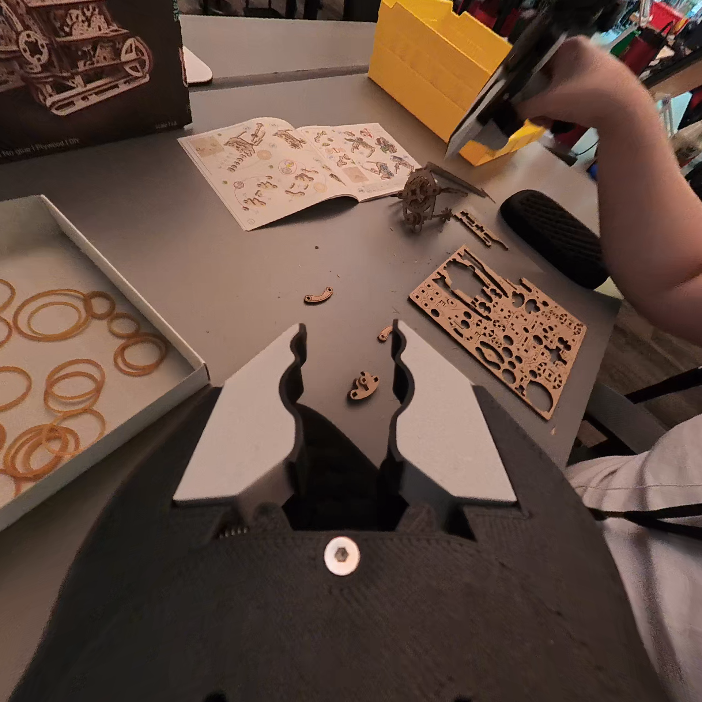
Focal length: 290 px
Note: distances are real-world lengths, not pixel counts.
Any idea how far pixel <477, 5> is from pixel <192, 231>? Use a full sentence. Pixel <477, 5> and pixel <192, 231> are 504.0 centimetres apart.
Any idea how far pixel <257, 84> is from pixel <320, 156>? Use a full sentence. Pixel <257, 84> and pixel <320, 156> are 17.1 centimetres apart.
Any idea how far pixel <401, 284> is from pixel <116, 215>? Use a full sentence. Pixel <401, 284> and pixel <116, 215> are 26.2 centimetres apart.
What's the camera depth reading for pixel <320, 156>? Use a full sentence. The camera sees pixel <320, 156> at a depth of 36.5 centimetres.
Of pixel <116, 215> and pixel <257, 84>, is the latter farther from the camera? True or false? True
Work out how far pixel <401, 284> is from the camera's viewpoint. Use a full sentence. The distance from the camera to pixel <401, 284> is 31.2 centimetres.
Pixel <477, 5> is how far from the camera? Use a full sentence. Relative to the camera, pixel <477, 5> sits at a depth of 327.3 centimetres.
